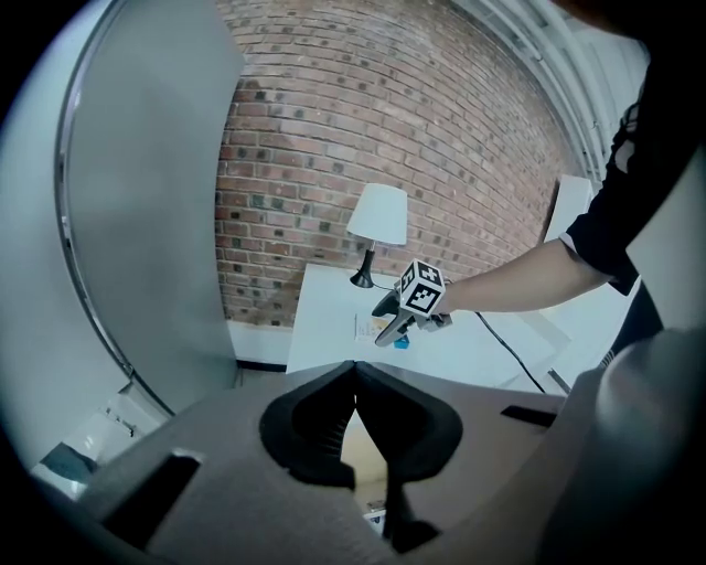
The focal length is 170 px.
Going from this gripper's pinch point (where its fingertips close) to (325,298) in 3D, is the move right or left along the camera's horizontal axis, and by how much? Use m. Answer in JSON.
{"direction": "left", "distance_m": 0.088}

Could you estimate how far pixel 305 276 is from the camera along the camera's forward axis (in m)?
0.604

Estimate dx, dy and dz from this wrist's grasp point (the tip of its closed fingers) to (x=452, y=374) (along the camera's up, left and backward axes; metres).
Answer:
(-0.179, -0.238, -0.228)

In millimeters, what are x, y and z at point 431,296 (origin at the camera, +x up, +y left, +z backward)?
(-31, -149, -293)

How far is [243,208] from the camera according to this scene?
22.02 inches

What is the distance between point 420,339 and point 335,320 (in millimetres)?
244

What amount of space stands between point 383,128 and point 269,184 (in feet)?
1.612

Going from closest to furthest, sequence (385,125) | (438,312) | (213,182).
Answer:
(438,312) < (213,182) < (385,125)

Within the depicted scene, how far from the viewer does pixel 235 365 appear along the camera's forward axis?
31.91 inches

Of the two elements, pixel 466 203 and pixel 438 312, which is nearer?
pixel 438 312

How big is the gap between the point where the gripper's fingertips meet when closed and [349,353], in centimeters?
25.5

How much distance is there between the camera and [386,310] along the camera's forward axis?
1.425 ft

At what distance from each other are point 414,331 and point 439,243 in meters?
0.552

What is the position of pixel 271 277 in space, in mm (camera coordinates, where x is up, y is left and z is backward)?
(9, 364, -719)

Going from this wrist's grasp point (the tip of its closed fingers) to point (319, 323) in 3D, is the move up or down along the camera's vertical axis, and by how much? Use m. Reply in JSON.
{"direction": "down", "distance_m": 0.057}

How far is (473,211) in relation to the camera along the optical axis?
29.42 inches

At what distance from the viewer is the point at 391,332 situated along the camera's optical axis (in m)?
0.347

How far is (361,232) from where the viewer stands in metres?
0.506

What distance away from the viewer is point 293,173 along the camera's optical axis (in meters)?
0.544

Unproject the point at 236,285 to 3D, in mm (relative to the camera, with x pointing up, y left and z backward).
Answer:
(-27, 544, -699)

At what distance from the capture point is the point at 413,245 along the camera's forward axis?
0.776 metres

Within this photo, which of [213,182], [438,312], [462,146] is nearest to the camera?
[438,312]

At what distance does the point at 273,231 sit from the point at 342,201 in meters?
0.305

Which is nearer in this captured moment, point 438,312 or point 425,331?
point 438,312

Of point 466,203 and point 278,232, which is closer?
point 278,232

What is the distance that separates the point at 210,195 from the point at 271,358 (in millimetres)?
876

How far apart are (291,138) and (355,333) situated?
690 millimetres
